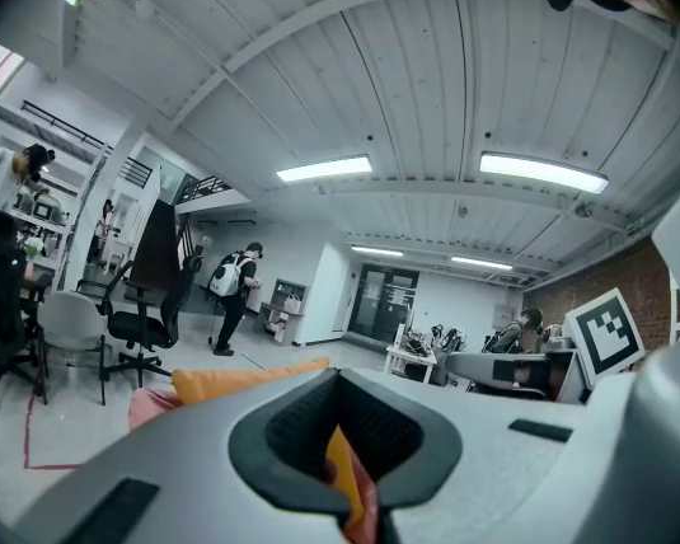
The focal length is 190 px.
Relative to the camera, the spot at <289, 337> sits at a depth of 3.7 m.
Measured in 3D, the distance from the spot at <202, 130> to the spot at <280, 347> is 3.8 m.
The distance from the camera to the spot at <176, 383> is 0.3 m.
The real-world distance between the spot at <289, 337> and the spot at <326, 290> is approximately 1.4 m.
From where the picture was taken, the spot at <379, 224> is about 3.8 m away.
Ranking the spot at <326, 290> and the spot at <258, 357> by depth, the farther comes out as the spot at <326, 290>.
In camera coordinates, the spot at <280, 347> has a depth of 3.4 m.
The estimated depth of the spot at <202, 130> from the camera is 1.9 m.
